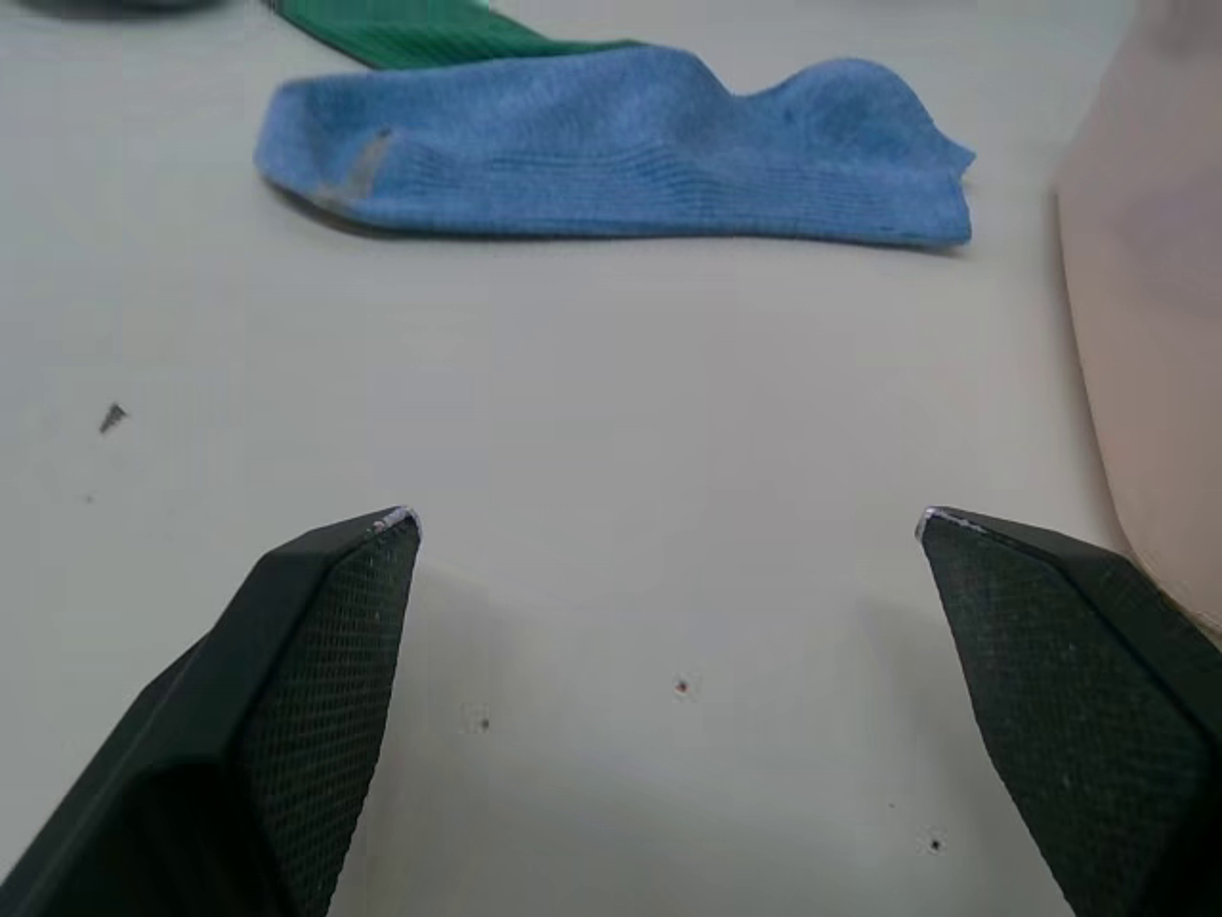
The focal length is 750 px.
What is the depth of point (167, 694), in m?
0.061
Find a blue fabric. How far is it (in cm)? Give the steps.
Position in the image: (625, 142)
Endpoints: (263, 132), (969, 151)
Apparent size = sqrt((969 - 263)^2 + (151 - 132)^2) = 706 px
True size: about 21.8 cm
Distance = focal length * true size / apparent size = 750 * 21.8 / 706 = 23.2 cm
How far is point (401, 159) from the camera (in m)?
0.200
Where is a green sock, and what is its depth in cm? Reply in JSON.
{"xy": [384, 33], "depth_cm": 25.9}
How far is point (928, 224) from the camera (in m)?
0.220
